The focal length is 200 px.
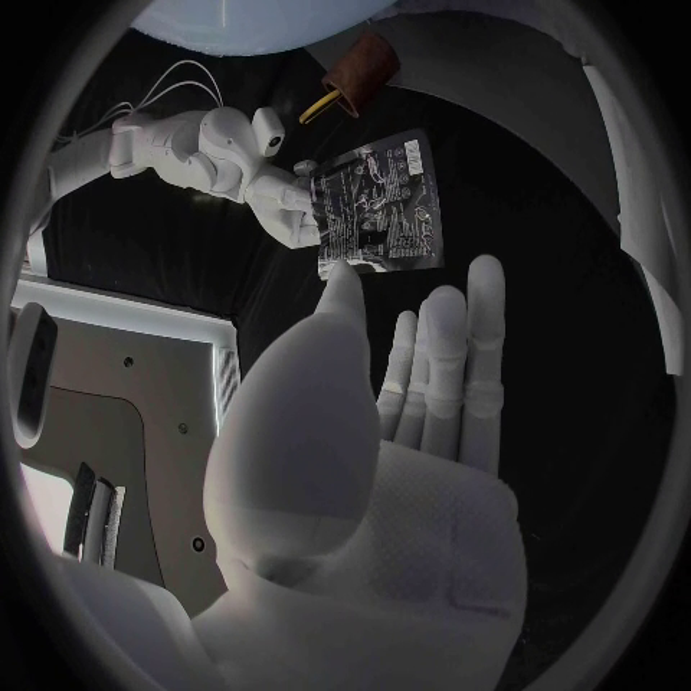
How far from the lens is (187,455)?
0.920m

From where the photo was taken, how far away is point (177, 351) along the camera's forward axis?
1124 millimetres

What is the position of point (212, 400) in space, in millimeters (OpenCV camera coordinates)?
(-957, 305, 1172)

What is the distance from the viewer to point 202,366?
3.982 ft

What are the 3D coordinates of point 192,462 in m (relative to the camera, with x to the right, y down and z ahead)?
(-0.981, 0.586, 0.921)

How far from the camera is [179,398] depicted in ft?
3.344

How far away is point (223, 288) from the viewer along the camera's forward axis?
1.302m

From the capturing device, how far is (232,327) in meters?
1.501

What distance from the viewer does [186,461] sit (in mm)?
899

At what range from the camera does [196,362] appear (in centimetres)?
119.5

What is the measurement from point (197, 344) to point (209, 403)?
394 mm

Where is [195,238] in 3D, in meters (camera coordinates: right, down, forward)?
(-0.948, -0.544, 0.926)

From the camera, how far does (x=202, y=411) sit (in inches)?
43.14
